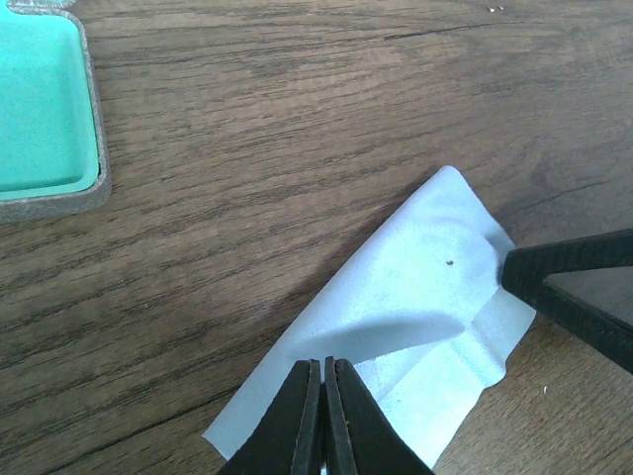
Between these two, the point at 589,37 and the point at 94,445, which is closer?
the point at 94,445

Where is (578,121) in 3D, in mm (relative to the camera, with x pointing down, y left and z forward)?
(-69, -148, 220)

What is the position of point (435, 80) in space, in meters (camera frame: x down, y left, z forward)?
(-0.080, -0.058, 0.194)

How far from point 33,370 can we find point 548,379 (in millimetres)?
192

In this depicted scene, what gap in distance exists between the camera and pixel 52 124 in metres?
0.130

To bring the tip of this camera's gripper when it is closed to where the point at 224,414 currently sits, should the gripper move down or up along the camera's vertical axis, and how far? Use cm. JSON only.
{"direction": "down", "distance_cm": 2.0}

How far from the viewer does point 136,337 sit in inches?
4.81

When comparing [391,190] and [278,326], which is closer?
[278,326]

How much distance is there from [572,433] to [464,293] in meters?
0.078

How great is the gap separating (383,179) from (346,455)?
0.127m

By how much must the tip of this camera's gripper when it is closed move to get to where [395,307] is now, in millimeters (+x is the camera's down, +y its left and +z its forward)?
(-10, -27, 49)

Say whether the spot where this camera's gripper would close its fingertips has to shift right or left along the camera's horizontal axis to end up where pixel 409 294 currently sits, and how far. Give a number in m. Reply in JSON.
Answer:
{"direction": "right", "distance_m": 0.033}

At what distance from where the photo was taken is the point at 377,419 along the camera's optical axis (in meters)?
0.064

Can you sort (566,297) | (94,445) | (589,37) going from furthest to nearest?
1. (589,37)
2. (566,297)
3. (94,445)

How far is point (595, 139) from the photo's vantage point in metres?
0.221

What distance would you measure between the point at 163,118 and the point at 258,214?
5.1 cm

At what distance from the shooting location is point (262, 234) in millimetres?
144

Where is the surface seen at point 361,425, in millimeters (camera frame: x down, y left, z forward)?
(30, -7, 62)

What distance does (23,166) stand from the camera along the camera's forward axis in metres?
0.123

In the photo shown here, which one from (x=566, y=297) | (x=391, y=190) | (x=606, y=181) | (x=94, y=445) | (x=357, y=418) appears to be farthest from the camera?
(x=606, y=181)

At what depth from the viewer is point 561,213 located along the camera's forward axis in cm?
19.6

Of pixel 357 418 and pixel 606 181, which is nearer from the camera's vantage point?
pixel 357 418

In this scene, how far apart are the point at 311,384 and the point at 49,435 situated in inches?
3.33

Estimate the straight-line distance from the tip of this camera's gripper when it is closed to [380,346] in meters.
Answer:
0.047

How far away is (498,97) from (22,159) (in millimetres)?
214

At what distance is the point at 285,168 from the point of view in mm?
154

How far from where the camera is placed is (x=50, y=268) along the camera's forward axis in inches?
4.72
